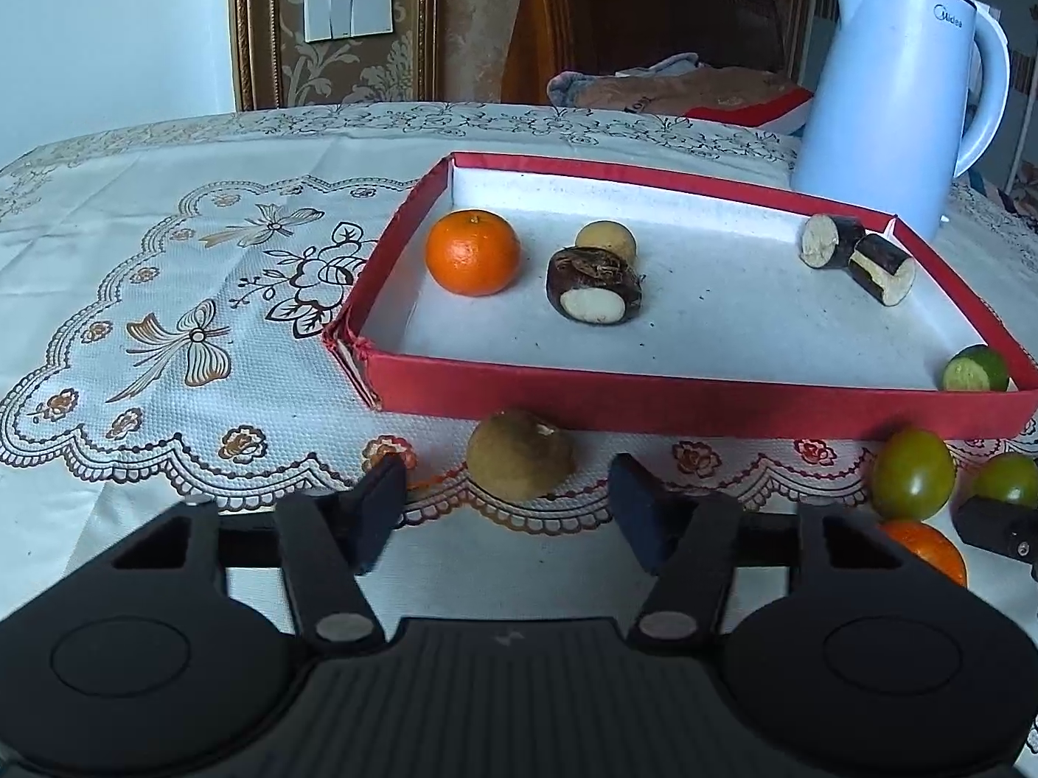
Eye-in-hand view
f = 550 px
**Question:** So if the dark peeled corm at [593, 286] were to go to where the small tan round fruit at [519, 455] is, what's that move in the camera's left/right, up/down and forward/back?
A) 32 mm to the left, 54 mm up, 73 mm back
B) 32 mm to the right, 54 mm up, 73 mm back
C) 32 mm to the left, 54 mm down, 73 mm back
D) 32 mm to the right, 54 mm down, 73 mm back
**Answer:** C) 32 mm to the left, 54 mm down, 73 mm back

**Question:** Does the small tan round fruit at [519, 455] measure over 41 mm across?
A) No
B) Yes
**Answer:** A) No

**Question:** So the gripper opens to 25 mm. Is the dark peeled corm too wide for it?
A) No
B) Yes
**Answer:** B) Yes

